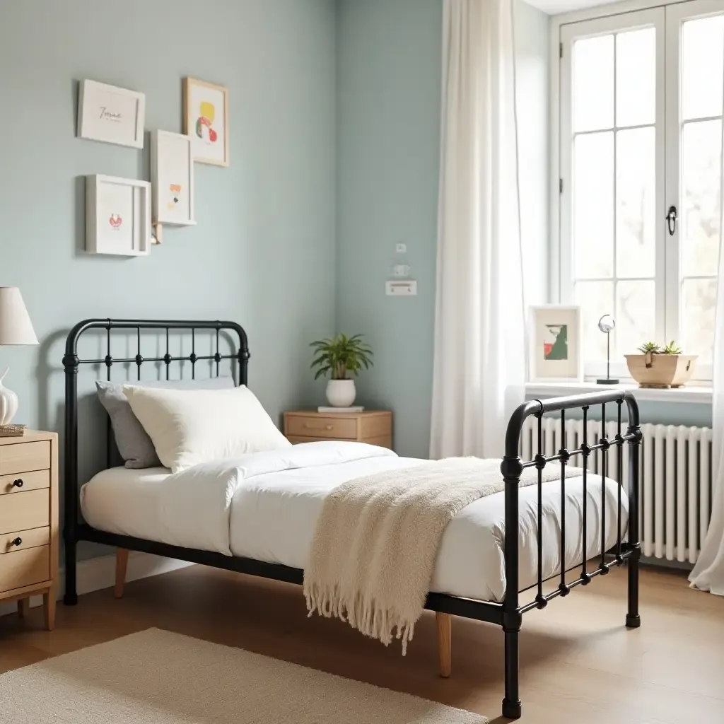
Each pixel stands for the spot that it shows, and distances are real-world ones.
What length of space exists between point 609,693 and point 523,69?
2.98 meters

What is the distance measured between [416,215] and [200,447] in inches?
72.0

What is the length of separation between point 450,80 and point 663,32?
1.00 meters

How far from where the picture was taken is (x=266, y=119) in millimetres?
4578

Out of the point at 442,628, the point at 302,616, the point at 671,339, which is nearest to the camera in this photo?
the point at 442,628

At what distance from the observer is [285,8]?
4676mm

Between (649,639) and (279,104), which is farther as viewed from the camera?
(279,104)

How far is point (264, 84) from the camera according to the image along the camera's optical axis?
15.0 feet

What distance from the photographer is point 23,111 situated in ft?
11.5

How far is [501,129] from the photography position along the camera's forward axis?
172 inches

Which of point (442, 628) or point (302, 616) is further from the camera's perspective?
point (302, 616)

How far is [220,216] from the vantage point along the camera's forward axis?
433cm

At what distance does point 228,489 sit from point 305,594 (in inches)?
20.0

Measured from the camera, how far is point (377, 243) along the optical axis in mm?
4875

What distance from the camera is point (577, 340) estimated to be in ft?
14.5

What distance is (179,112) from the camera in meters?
4.12

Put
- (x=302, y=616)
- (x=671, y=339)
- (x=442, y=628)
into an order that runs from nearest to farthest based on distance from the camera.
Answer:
(x=442, y=628), (x=302, y=616), (x=671, y=339)

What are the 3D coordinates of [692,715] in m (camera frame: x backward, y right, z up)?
(-2.54, 0.90, -0.96)

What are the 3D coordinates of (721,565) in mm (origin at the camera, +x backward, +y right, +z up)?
(-3754, 1443, -816)

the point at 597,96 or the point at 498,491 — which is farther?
the point at 597,96

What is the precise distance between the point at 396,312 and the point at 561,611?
1.89 metres

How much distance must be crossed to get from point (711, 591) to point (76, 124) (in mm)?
3127

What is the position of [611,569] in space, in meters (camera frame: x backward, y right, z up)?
(-4.12, 1.10, -0.91)
